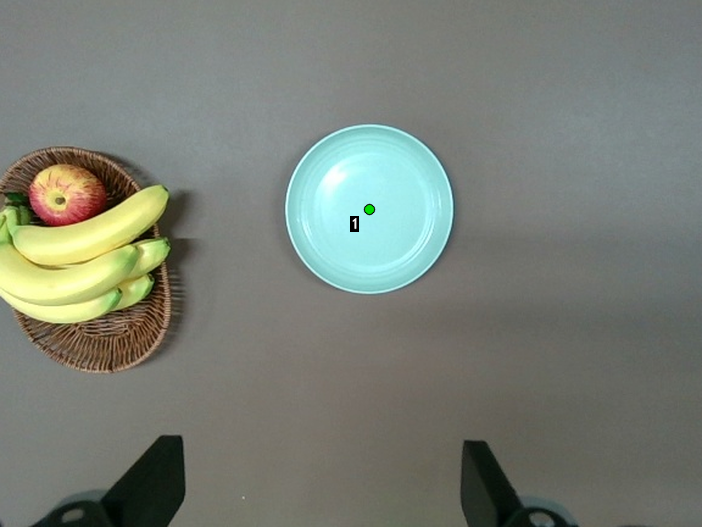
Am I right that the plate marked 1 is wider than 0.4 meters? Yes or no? No
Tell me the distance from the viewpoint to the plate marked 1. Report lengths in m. 0.576
